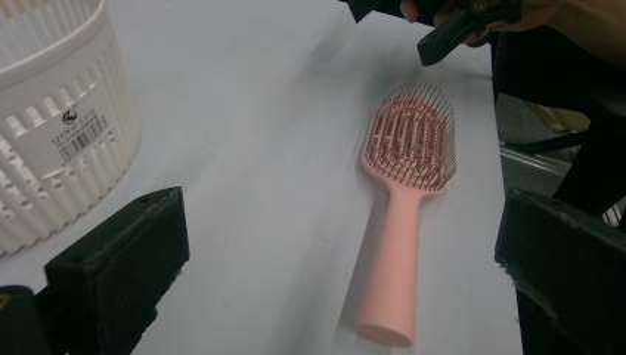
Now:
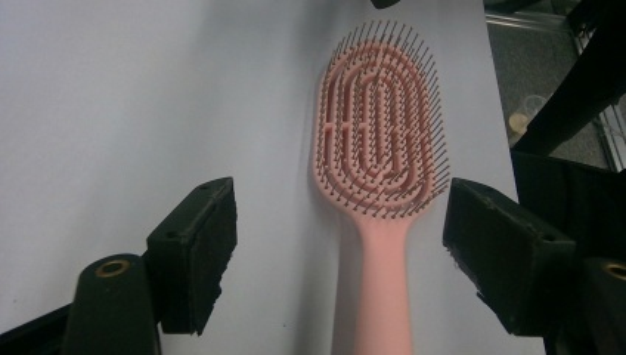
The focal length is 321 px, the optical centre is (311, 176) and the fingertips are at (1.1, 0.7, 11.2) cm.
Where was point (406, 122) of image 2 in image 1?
[430, 145]
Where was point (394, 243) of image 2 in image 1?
[412, 200]
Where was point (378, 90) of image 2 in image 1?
[413, 124]
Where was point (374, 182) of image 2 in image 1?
[402, 168]
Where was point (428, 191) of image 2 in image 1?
[441, 182]
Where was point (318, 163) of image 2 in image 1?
[365, 153]
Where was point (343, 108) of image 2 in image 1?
[387, 129]
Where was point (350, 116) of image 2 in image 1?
[392, 133]
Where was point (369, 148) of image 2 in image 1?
[402, 152]
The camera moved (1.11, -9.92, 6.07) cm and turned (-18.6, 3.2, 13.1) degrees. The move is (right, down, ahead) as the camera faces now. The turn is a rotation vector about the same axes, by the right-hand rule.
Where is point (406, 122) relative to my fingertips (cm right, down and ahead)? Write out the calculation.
In image 1: (430, 145)
Lens distortion: small
Without the rotation = (430, 145) rotated by (18.6, -3.2, -13.1) degrees = (398, 7)
Disparity in y = 7 - 122 = -115 px
Pixels from centre = 7 - 176 = -169 px
Depth = (focal length × move down - pixels from centre × move ahead) / disparity = (321 × (-9.92) - (-169) × 6.07) / (-115) = (-3184.32 - (-1025.83)) / (-115) = -2158.49 / (-115) = 18.8 cm
Right of the camera = (x - centre x) × depth / focal length = (406 - 311) × 18.8 / 321 = 5.6 cm
Down from the camera = (y - centre y) × depth / focal length = (122 - 176) × 18.8 / 321 = -3.2 cm
From the fingertips = (right, down, depth) - fingertips = (5.6, -3.2, 18.8) - (1.1, 0.7, 11.2) = (4.5, -3.9, 7.6) cm
Would closing now pinch that exact spot? no
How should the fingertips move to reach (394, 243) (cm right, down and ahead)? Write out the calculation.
In image 1: (412, 200)
Lens distortion: small
Without the rotation = (412, 200) rotated by (18.6, -3.2, -13.1) degrees = (387, 73)
Disparity in y = 73 - 243 = -170 px
Pixels from centre = 73 - 176 = -103 px
Depth = (focal length × move down - pixels from centre × move ahead) / disparity = (321 × (-9.92) - (-103) × 6.07) / (-170) = (-3184.32 - (-625.21)) / (-170) = -2559.11 / (-170) = 15.1 cm
Right of the camera = (x - centre x) × depth / focal length = (394 - 311) × 15.1 / 321 = 3.9 cm
Down from the camera = (y - centre y) × depth / focal length = (243 - 176) × 15.1 / 321 = 3.2 cm
From the fingertips = (right, down, depth) - fingertips = (3.9, 3.2, 15.1) - (1.1, 0.7, 11.2) = (2.8, 2.5, 3.9) cm
Would closing now pinch that exact spot? no
